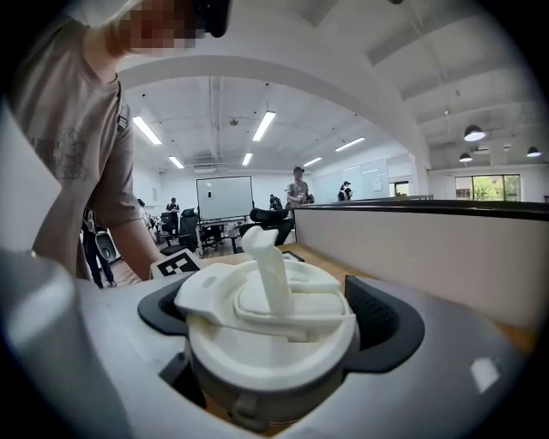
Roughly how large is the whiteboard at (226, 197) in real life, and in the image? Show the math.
Real size ≈ 119.3 cm
Edge pixels: (198, 200), (252, 195)
Apparent size = √((252 - 198)² + (200 - 195)²) = 54 px
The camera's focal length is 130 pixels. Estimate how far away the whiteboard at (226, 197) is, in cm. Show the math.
Distance from the camera = focal length · real size / apparent size = 130 · 119.3 / 54 = 287.2 cm
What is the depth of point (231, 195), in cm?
276.8
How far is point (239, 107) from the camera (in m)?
2.798
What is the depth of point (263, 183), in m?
6.259
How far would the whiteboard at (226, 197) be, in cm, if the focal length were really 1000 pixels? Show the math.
Distance from the camera = focal length · real size / apparent size = 1000 · 119.3 / 54 = 2209.3 cm
